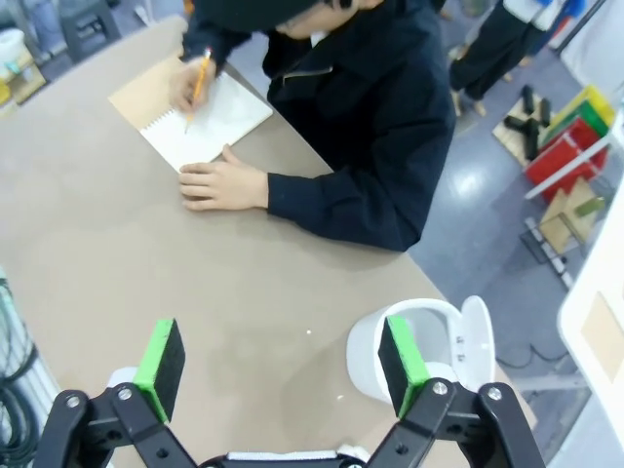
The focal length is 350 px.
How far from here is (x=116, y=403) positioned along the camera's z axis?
8.7cm

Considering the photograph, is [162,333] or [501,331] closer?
[162,333]

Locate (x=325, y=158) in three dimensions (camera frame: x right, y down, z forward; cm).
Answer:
(2.6, -17.4, 71.9)

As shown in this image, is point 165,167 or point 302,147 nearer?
point 165,167

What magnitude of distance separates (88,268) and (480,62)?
6.334 feet

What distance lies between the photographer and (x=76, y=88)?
23.31 inches

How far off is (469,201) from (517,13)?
3.271ft

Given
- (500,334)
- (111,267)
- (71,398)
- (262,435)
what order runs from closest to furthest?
(71,398)
(262,435)
(111,267)
(500,334)

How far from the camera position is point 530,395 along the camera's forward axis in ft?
4.797

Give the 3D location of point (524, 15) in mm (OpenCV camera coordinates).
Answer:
(937, -1008, 1135)

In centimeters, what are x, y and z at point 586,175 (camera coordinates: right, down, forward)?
(146.7, -35.7, 147.5)

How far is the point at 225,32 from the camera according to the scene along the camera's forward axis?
0.609 m

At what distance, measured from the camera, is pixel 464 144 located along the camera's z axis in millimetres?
1851

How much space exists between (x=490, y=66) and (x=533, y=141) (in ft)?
1.957

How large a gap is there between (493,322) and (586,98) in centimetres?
154.0

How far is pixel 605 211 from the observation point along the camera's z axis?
1.360 metres

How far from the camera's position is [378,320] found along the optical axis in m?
0.414

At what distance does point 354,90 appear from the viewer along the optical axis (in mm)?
543

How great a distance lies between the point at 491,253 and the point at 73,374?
1.786m

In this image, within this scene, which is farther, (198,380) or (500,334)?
(500,334)

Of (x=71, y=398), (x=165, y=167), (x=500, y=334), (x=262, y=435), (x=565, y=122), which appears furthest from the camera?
(x=565, y=122)

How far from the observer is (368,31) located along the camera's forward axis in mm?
462

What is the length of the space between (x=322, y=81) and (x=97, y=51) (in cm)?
191.0
